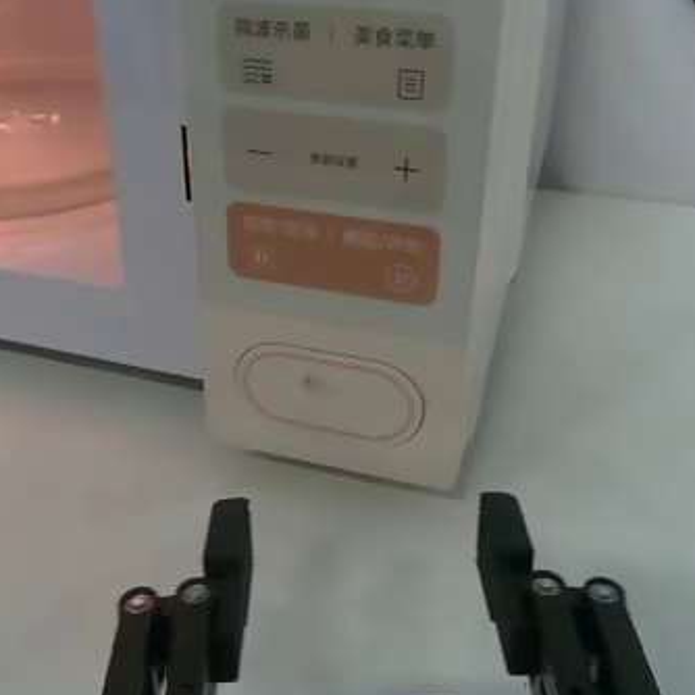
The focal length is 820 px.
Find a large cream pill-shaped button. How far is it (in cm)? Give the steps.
Location: (327, 394)
Opposite edges: (236, 376), (422, 410)
Apparent size = √((422 - 236)² + (410 - 376)²) = 189 px
Physical size ≈ 5.7 cm
Distance from the camera = focal length × physical size / apparent size = 820 × 5.7 / 189 = 24.7 cm
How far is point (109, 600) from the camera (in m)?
0.230
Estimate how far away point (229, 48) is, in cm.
20.3
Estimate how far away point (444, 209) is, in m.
0.205
